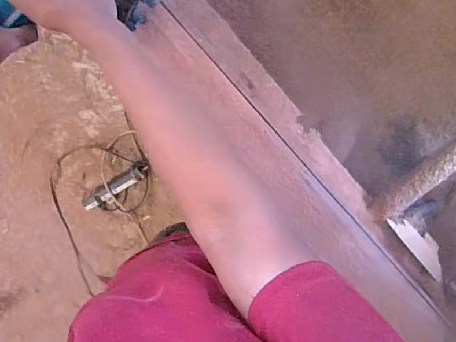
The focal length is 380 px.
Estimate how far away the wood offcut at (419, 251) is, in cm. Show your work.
Edges: (388, 220), (442, 282)
Real size ≈ 17.5 cm
Size in pixels = √((442 - 388)² + (282 - 220)²) = 82 px
Distance from the camera = focal length × real size / size in pixels = 380 × 17.5 / 82 = 81.1 cm
